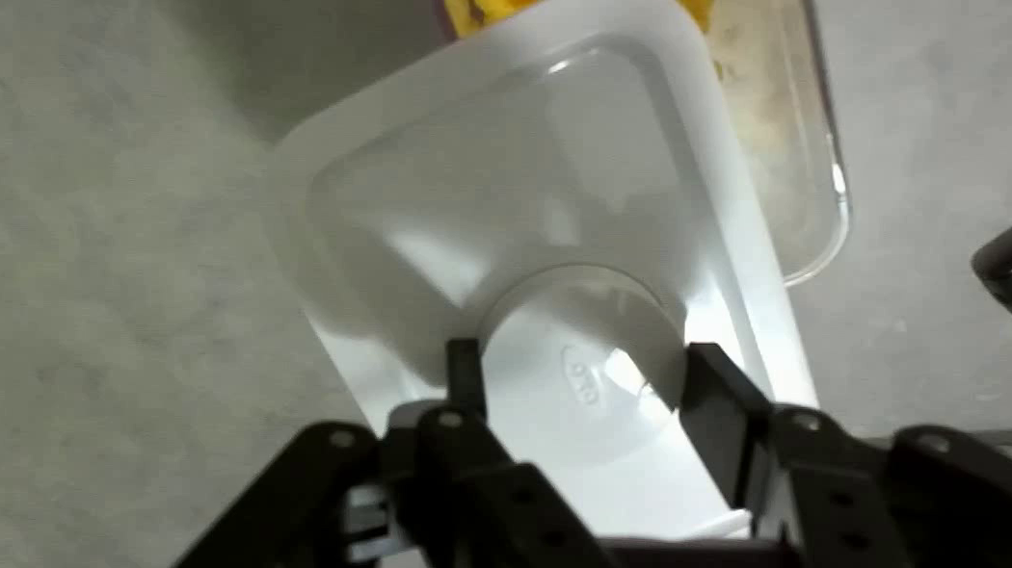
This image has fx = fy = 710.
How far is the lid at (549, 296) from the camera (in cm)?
17.0
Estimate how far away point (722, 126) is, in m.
0.153
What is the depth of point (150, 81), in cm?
38.0
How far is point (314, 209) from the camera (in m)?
0.164
